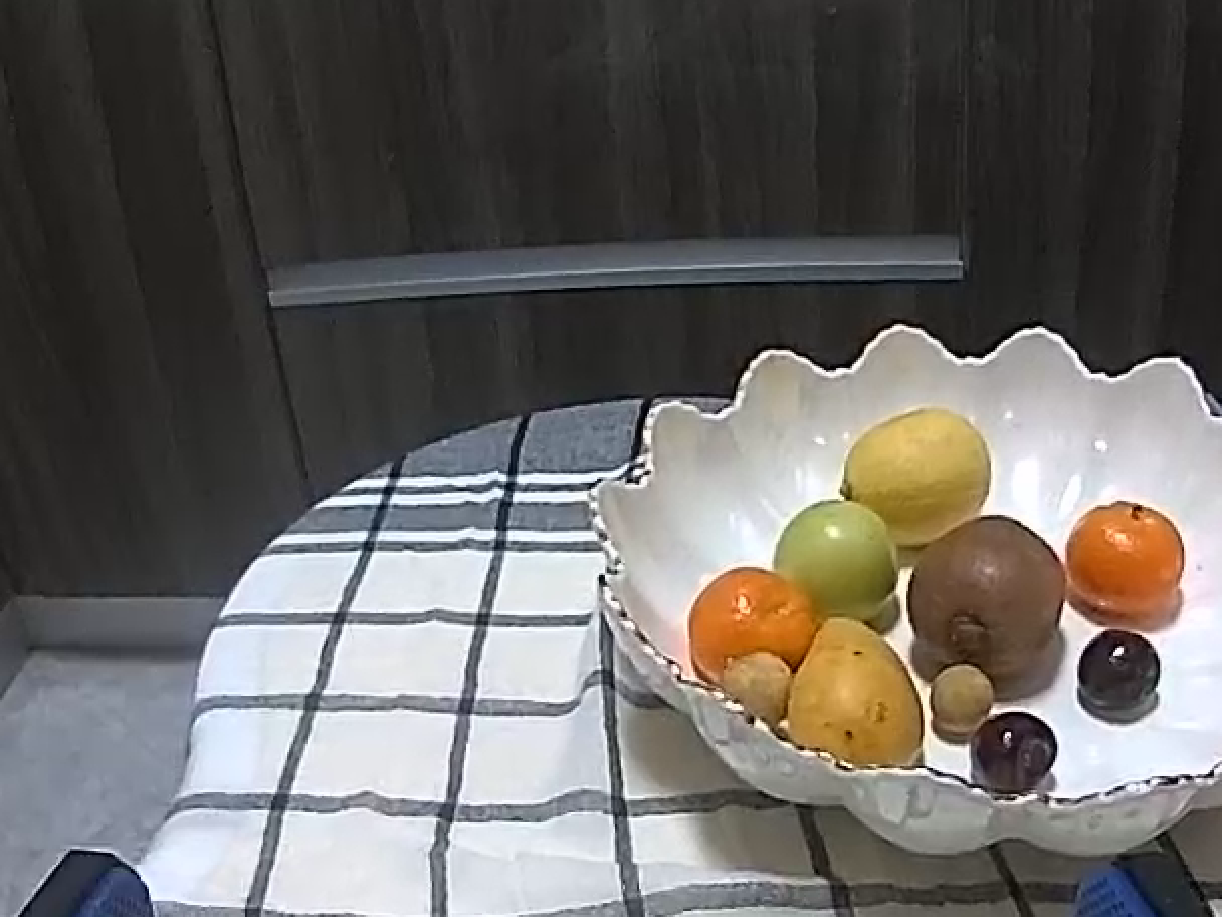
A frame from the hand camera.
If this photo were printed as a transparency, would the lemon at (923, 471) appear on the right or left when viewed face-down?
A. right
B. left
B.
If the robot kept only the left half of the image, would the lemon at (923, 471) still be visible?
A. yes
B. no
B.
